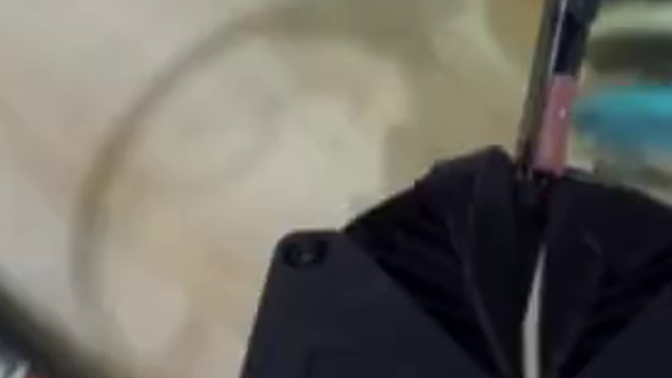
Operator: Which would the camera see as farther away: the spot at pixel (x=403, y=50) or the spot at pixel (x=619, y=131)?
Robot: spot at pixel (x=403, y=50)
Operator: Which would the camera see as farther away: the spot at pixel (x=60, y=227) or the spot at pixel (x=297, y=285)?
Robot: spot at pixel (x=60, y=227)
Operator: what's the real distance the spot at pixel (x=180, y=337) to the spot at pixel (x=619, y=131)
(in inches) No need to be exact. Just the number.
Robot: 7
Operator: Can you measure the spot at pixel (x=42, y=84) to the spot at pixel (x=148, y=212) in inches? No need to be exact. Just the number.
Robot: 2
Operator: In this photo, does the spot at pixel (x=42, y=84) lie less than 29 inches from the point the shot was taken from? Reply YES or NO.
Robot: YES
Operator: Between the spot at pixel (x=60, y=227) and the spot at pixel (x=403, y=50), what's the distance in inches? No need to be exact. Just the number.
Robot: 5
